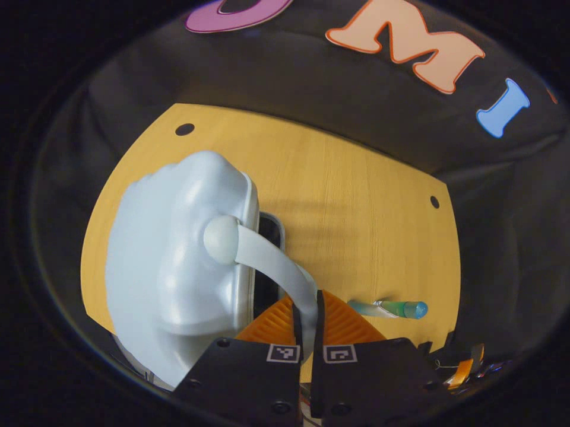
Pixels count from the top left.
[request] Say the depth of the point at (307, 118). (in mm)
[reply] about 472 millimetres
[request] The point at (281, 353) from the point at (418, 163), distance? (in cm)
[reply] about 71.2 centimetres
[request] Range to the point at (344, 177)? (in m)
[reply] about 0.463 metres
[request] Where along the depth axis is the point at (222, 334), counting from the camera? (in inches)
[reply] about 4.1 inches
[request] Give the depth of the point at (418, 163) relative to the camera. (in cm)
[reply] about 52.7 centimetres
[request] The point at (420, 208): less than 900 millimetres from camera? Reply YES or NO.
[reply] YES
